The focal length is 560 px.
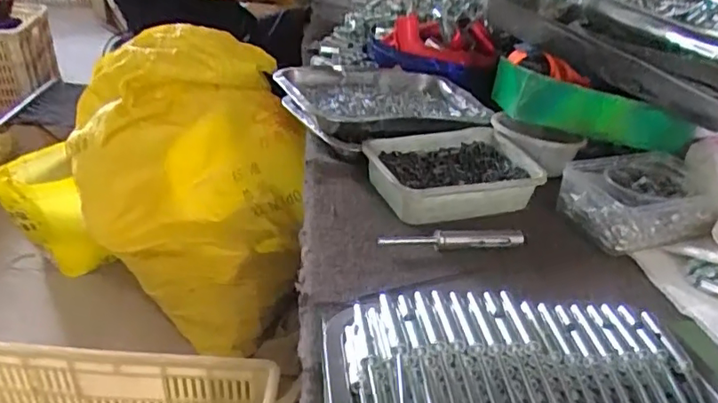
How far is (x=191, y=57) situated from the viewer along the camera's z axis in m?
1.089

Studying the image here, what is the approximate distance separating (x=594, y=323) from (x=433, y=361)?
0.414 ft

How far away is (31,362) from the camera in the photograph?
0.804 metres

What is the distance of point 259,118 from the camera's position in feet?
3.838

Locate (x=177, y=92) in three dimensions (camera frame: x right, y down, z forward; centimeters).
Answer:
(-34.5, -20.6, 107.7)

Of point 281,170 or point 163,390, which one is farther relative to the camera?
point 281,170

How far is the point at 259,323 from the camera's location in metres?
1.157

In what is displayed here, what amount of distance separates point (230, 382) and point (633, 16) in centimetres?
71.8

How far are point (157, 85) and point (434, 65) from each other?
1.789 ft

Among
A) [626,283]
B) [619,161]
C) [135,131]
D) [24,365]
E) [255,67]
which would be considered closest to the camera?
[626,283]

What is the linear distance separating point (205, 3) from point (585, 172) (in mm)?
945

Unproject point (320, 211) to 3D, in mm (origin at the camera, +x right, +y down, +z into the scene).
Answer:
(-39, 11, 567)

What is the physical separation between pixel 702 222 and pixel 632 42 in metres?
0.227

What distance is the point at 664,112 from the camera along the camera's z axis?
65.6cm

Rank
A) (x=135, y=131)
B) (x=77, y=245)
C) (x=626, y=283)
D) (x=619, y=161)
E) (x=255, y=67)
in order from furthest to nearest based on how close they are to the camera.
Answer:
1. (x=77, y=245)
2. (x=255, y=67)
3. (x=135, y=131)
4. (x=619, y=161)
5. (x=626, y=283)

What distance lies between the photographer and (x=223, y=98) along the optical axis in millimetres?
1125

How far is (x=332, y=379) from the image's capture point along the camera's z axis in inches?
13.26

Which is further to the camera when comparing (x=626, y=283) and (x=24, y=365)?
(x=24, y=365)

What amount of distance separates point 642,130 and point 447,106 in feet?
0.846

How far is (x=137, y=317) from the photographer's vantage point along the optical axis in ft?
4.699

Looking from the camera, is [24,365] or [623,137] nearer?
[623,137]

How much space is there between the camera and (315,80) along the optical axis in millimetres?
789

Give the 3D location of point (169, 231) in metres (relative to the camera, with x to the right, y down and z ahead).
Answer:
(-0.372, 0.059, 1.099)
